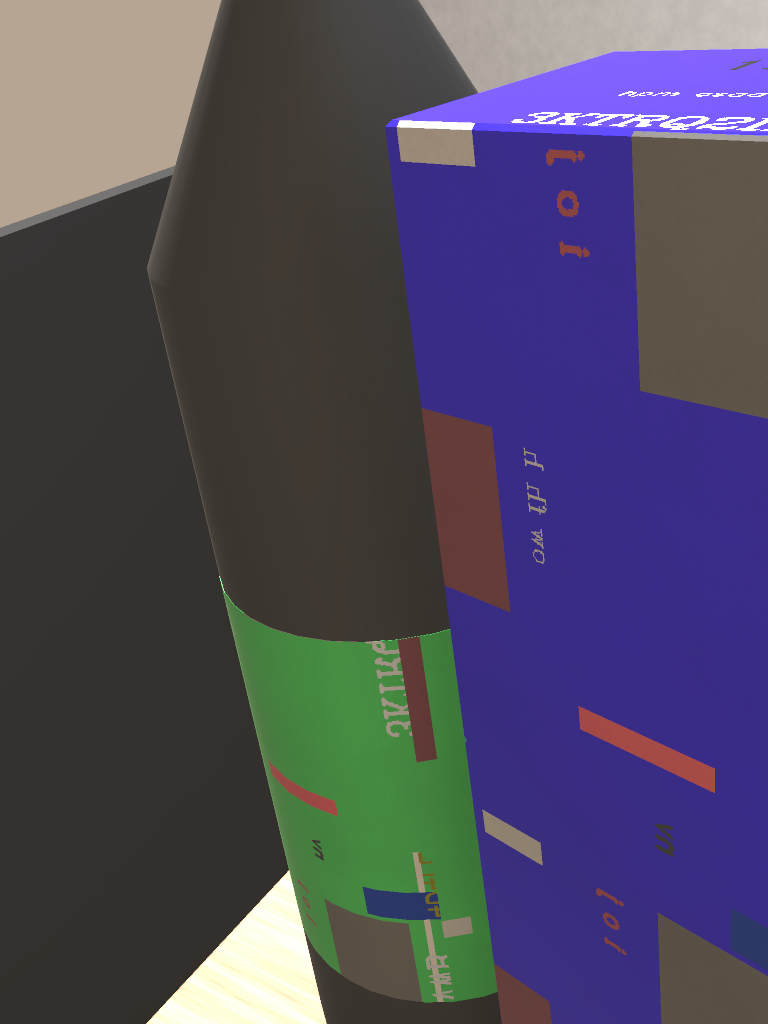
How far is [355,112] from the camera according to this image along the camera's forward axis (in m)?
0.211

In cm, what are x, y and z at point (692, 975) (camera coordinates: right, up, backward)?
(5.4, -8.2, -20.3)

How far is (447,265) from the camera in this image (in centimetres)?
17.3

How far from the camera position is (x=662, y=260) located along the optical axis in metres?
0.145

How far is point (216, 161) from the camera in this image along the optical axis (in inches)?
8.65

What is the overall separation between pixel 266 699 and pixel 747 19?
3964 millimetres

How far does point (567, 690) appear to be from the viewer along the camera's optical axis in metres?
0.195

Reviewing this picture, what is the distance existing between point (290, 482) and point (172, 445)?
21.66 inches

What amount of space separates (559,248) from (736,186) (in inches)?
1.12

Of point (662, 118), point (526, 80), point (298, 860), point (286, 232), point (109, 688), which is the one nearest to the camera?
point (662, 118)

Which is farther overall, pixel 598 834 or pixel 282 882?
pixel 282 882

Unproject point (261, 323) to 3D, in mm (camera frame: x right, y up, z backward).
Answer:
(-23, 36, -217)

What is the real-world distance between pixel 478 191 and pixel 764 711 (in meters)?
0.084

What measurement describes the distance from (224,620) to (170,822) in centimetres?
15.0

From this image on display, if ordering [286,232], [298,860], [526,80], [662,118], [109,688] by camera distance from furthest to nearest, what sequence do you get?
[109,688] > [298,860] > [286,232] > [526,80] > [662,118]

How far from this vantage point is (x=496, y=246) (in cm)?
16.4

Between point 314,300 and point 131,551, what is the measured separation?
56.7 centimetres

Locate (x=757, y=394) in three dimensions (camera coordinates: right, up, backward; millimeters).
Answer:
(46, 15, -143)

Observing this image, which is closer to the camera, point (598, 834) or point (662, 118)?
point (662, 118)

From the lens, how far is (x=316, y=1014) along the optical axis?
0.350 metres

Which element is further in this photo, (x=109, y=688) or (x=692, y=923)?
(x=109, y=688)

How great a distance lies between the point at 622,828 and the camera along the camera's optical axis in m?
0.200

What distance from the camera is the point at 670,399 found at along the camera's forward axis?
6.02 inches
